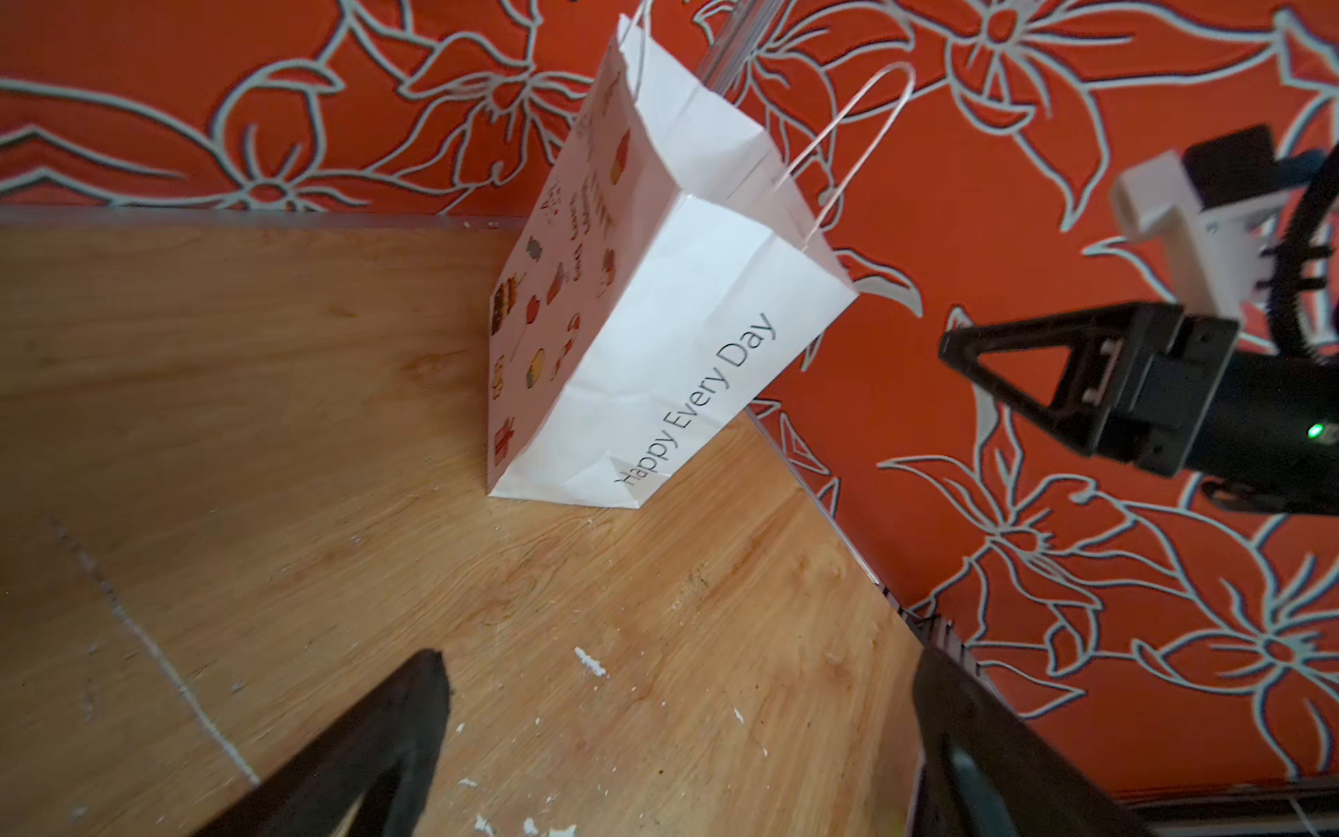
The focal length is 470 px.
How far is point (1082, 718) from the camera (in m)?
0.599
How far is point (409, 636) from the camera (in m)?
0.287
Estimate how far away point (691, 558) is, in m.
0.456
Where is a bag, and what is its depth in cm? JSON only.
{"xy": [671, 283], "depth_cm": 25.4}
